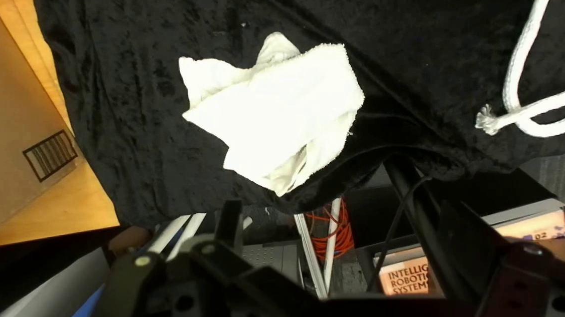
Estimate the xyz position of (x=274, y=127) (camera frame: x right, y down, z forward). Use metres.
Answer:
(-0.009, -0.033, 0.392)

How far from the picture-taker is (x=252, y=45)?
41.0 centimetres

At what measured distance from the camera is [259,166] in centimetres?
42.6

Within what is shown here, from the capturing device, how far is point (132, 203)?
1.614 ft

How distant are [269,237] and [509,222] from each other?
88.8 centimetres

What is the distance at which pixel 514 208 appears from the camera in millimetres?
909

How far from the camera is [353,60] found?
1.341ft

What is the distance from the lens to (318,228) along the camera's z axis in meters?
1.499

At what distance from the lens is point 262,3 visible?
391mm

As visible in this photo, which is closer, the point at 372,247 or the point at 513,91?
the point at 513,91

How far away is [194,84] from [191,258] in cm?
34.5

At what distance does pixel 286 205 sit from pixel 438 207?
0.716 feet

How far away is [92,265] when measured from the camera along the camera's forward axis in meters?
1.287

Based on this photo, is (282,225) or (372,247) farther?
(282,225)

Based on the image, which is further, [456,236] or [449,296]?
[449,296]

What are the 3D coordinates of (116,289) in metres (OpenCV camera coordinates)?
(-0.043, 0.034, 0.094)

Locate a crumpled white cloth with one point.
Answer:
(282,115)

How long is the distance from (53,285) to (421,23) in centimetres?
121.4
